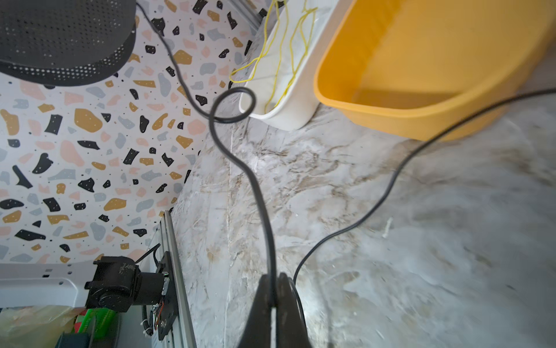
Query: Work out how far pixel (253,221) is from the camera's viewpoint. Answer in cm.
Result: Its depth is about 32.2 centimetres.
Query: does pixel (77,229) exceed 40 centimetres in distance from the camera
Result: yes
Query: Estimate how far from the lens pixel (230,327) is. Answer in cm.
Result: That's 27.8 centimetres.
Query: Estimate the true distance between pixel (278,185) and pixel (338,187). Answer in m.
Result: Approximately 0.106 metres.
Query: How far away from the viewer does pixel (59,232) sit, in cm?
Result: Around 60.2 centimetres.
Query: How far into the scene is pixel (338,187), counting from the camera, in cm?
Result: It's about 22.8 centimetres away.
